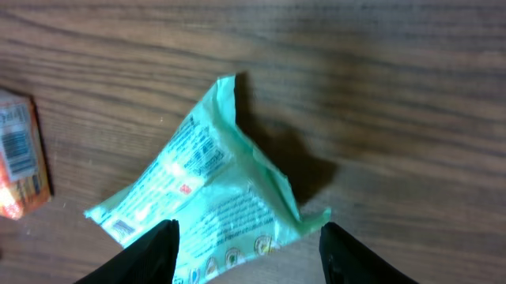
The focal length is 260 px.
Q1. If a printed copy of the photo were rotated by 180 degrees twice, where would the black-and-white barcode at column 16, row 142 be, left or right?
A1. Left.

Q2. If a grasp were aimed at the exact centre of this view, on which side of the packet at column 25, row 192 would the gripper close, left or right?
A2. Right.

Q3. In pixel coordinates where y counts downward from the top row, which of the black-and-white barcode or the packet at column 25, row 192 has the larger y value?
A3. The packet.

